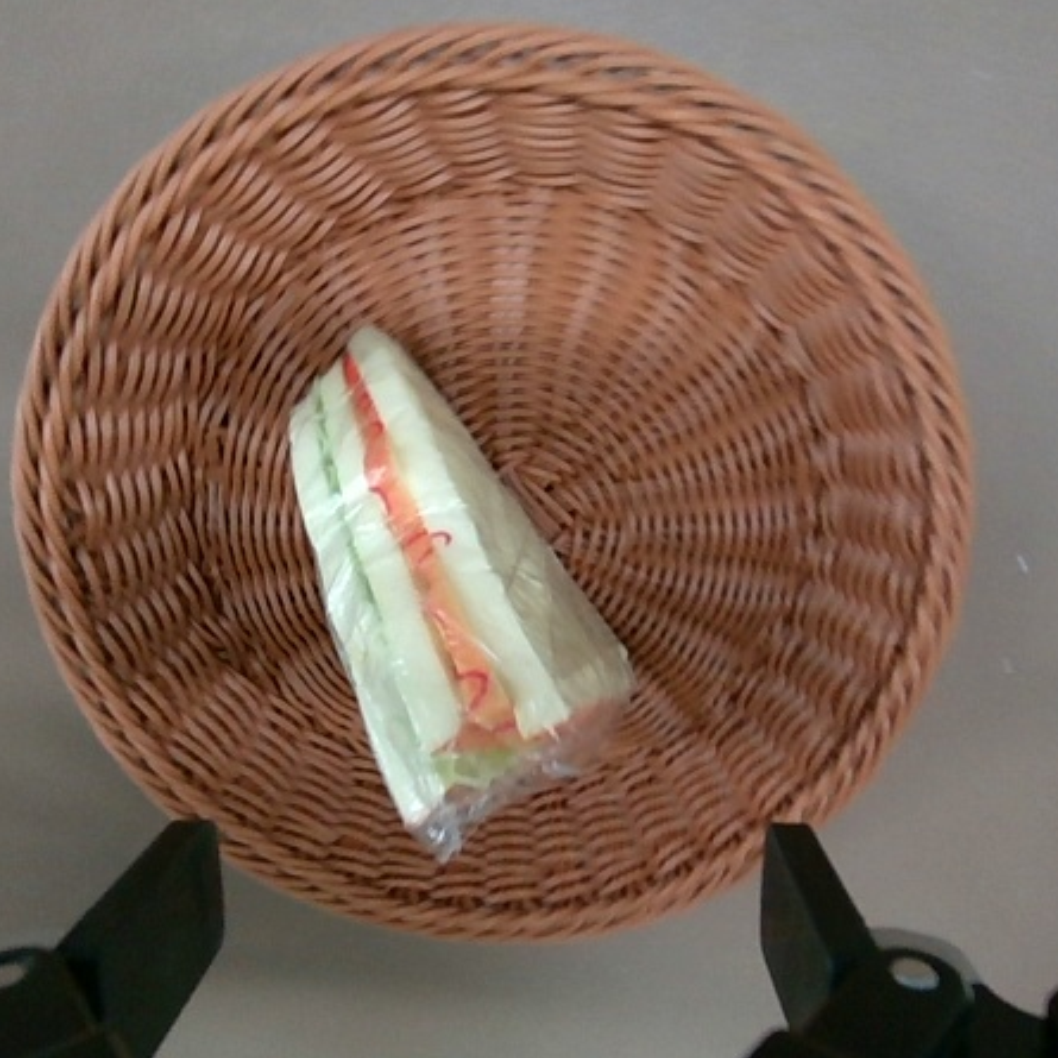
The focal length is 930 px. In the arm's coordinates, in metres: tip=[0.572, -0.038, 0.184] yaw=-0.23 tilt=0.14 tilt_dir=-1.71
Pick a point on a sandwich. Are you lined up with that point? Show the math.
Sandwich: pixel (436, 602)
Going straight down, the gripper lands at: (512, 681)
Error right in the image ~ -0.019 m
Error up in the image ~ 0.013 m
Image right, in the arm's axes = (cos(yaw), sin(yaw)) = (cos(-0.23), sin(-0.23)) = (0.974, -0.228)
Image up, in the arm's axes = (-sin(yaw), cos(yaw)) = (0.228, 0.974)
Move = error right * image right + error up * image up = -0.019 * (0.974, -0.228) + 0.013 * (0.228, 0.974) = (-0.016, 0.017) m
Target = tip + move = (0.572, -0.038) + (-0.016, 0.017) = (0.556, -0.021) m
Distance to move = sqrt((-0.016)**2 + 0.017**2) = 0.023 m
Lined up (within 0.02 m)? 0.023 >= 0.02, so no
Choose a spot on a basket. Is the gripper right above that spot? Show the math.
Basket: pixel (752, 317)
Going straight down, the gripper lands at: (512, 681)
Error right in the image ~ 0.077 m
Error up in the image ~ 0.079 m
Image right, in the arm's axes = (cos(yaw), sin(yaw)) = (cos(-0.23), sin(-0.23)) = (0.974, -0.228)
Image up, in the arm's axes = (-sin(yaw), cos(yaw)) = (0.228, 0.974)
Move = error right * image right + error up * image up = 0.077 * (0.974, -0.228) + 0.079 * (0.228, 0.974) = (0.093, 0.059) m
Target = tip + move = (0.572, -0.038) + (0.093, 0.059) = (0.665, 0.021) m
Distance to move = sqrt(0.093**2 + 0.059**2) = 0.110 m
Lined up (within 0.02 m)? 0.110 >= 0.02, so no
